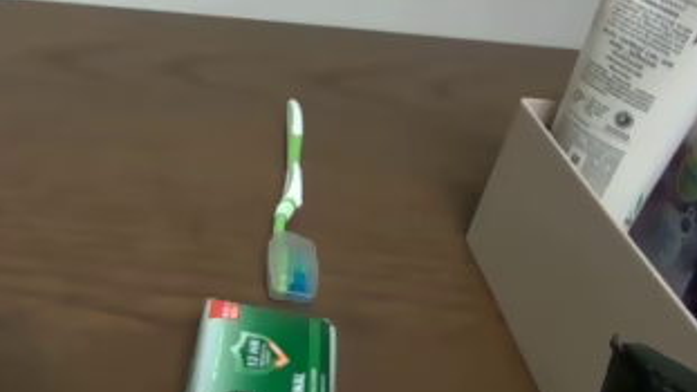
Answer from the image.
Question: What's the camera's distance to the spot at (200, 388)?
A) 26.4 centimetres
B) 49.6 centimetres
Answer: A

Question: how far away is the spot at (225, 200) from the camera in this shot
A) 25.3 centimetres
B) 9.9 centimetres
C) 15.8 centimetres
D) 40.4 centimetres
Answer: D

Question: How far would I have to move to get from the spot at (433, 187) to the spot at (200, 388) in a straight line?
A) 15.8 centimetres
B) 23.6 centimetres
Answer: B

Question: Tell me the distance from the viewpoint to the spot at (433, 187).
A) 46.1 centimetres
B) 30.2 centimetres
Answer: A

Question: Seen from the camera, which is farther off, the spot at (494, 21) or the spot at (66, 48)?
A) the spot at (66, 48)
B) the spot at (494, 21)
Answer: B

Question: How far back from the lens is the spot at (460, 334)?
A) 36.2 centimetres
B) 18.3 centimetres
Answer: A

